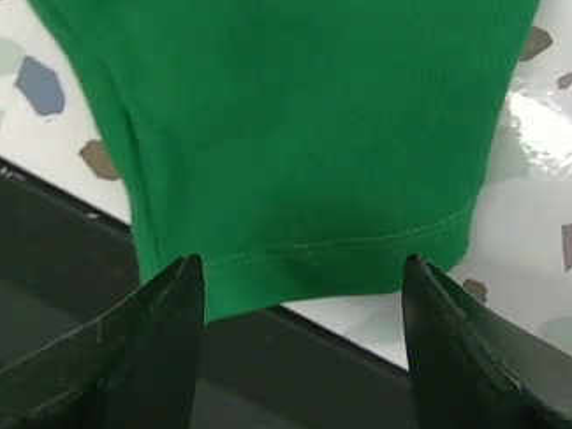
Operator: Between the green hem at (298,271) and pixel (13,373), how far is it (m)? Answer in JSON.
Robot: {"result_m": 0.097}
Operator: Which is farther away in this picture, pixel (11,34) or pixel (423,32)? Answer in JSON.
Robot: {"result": "pixel (11,34)"}
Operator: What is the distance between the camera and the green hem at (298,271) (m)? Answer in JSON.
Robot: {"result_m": 0.177}
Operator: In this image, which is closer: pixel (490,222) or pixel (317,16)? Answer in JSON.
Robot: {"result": "pixel (317,16)"}
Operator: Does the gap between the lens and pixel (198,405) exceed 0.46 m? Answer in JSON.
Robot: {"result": false}
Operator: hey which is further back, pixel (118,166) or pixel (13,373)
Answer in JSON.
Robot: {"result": "pixel (118,166)"}
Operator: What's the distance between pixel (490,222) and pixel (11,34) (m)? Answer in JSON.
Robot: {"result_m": 0.128}
